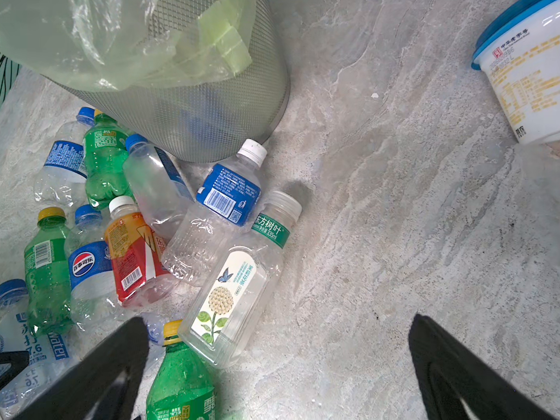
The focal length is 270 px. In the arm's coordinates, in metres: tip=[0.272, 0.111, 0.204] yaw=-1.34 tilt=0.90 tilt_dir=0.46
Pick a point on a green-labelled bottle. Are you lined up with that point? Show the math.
Green-labelled bottle: at (47, 269)
Going straight down, the gripper lands at: (329, 309)
Offset right in the image ≈ -0.335 m
Offset up in the image ≈ 0.044 m
Image right, in the arm's axes = (cos(yaw), sin(yaw)) = (cos(-1.34), sin(-1.34)) = (0.229, -0.973)
Image up, in the arm's axes = (-sin(yaw), cos(yaw)) = (0.973, 0.229)
Move = offset right × image right + offset up × image up = -0.335 × (0.229, -0.973) + 0.044 × (0.973, 0.229) = (-0.034, 0.336) m
New position = tip + move = (0.272, 0.111) + (-0.034, 0.336) = (0.238, 0.447) m
Length of the move = √((-0.034)² + 0.336²) = 0.338 m
Lined up (within 0.02 m)? 0.338 ≥ 0.02, so no
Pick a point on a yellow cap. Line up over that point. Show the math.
Yellow cap: at (52, 210)
Going straight down, the gripper lands at: (329, 309)
Offset right in the image ≈ -0.385 m
Offset up in the image ≈ 0.123 m
Image right, in the arm's axes = (cos(yaw), sin(yaw)) = (cos(-1.34), sin(-1.34)) = (0.229, -0.973)
Image up, in the arm's axes = (-sin(yaw), cos(yaw)) = (0.973, 0.229)
Move = offset right × image right + offset up × image up = -0.385 × (0.229, -0.973) + 0.123 × (0.973, 0.229) = (0.032, 0.403) m
New position = tip + move = (0.272, 0.111) + (0.032, 0.403) = (0.304, 0.514) m
Length of the move = √(0.032² + 0.403²) = 0.404 m
Lined up before moving (within 0.02 m)? 0.404 ≥ 0.02, so no
